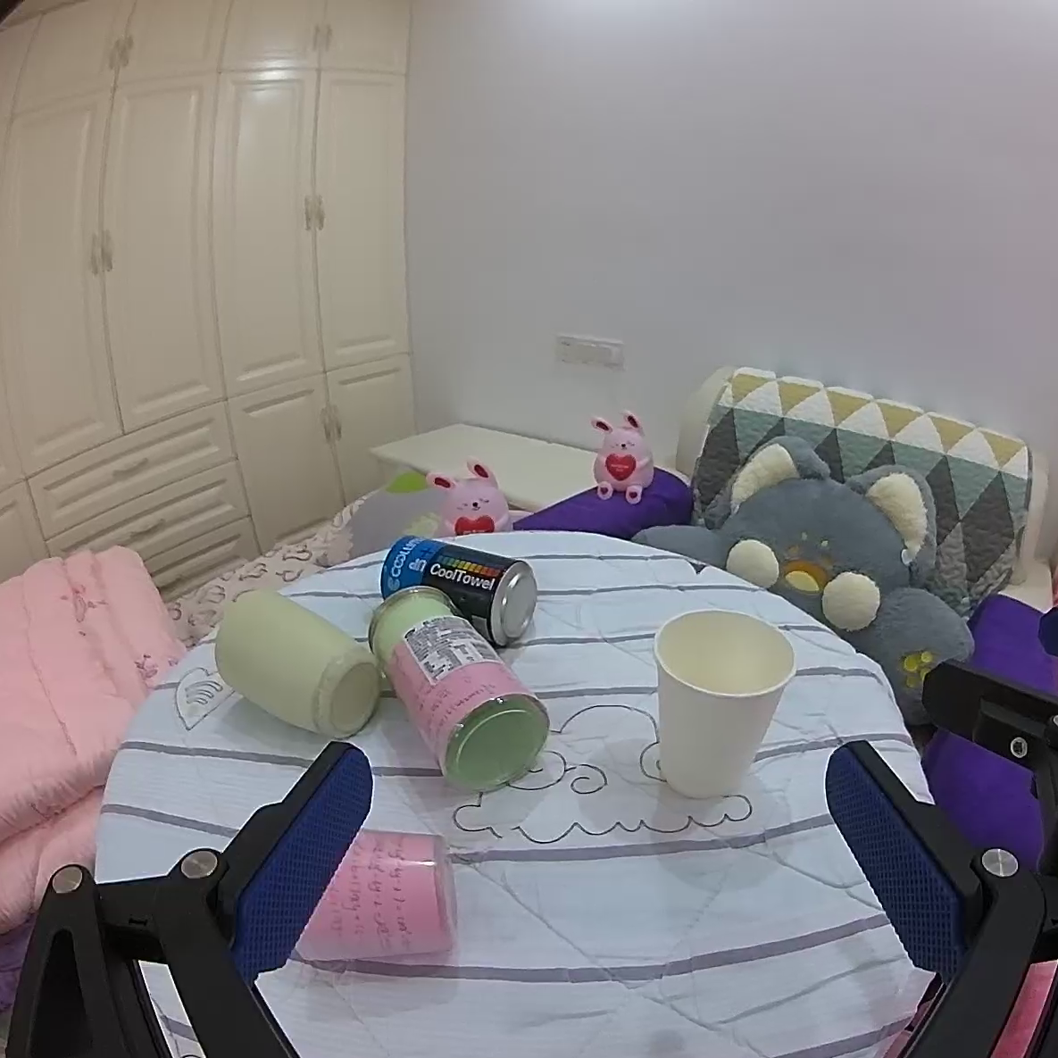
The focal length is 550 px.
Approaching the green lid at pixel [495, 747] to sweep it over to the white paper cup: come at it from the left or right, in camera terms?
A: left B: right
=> A
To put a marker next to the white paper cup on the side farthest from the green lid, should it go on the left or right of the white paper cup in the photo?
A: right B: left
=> A
